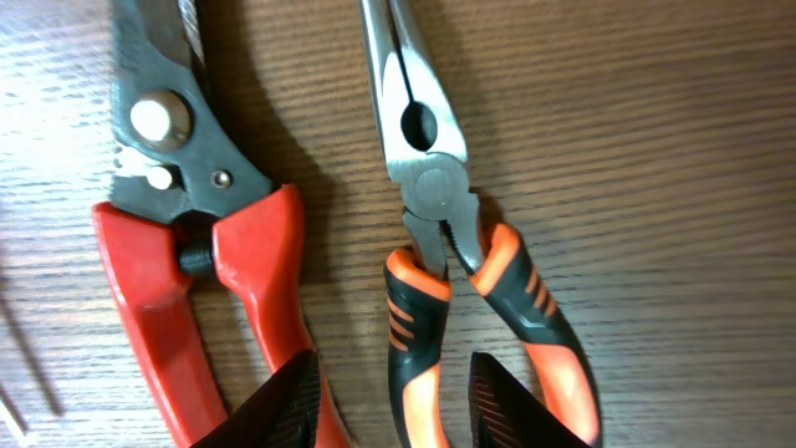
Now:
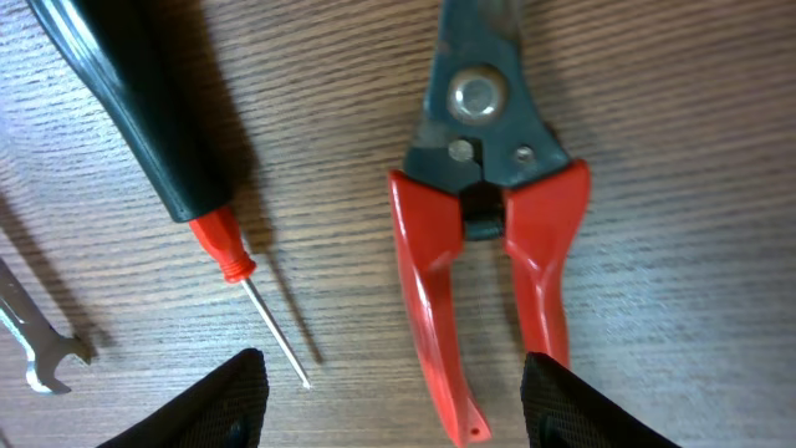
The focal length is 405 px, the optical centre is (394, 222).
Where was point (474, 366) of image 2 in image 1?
hidden
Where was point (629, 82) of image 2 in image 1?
[347, 127]
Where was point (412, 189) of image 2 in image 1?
[111, 215]
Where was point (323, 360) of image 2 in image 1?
[60, 410]
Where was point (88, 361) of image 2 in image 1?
out of view
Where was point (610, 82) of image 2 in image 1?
[328, 126]
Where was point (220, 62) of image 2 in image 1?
out of view
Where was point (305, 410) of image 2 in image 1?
out of view
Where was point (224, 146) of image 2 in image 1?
out of view
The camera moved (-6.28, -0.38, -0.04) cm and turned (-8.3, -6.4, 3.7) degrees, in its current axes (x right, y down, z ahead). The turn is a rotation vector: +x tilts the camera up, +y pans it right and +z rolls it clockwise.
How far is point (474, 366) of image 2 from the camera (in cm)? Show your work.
Same point in image 1: hidden, so can't triangulate
Depth ≈ 14.2 cm
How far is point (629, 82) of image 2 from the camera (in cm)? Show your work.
Same point in image 1: (347, 127)
Lens distortion: small
Corrected for the turn = (347, 127) rotated by (8.3, 6.4, -3.7) degrees = (383, 65)
Disparity in x = 383 - 629 = -246 px
Pixels from centre = 383 - 394 = -11 px
Depth = (focal length · move right - pixels from centre · move ahead) / disparity = (405 · (-6.28) - (-11) · (-0.04)) / (-246) = (-2543.4 - 0.44) / (-246) = -2543.84 / (-246) = 10.3 cm
